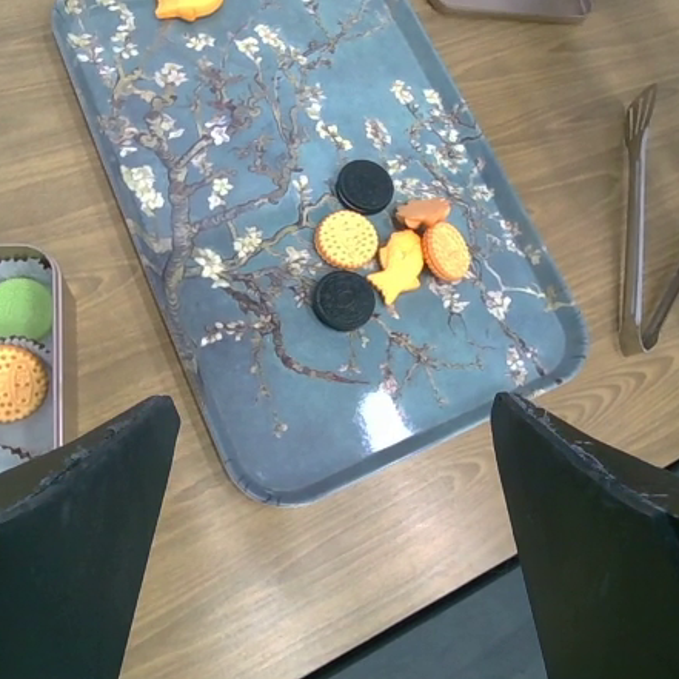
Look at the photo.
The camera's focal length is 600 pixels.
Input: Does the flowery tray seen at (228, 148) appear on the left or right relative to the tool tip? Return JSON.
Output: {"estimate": "left"}
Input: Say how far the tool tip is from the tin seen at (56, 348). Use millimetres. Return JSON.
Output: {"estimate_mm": 260}
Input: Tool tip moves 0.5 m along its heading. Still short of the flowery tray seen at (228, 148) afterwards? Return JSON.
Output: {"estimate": false}
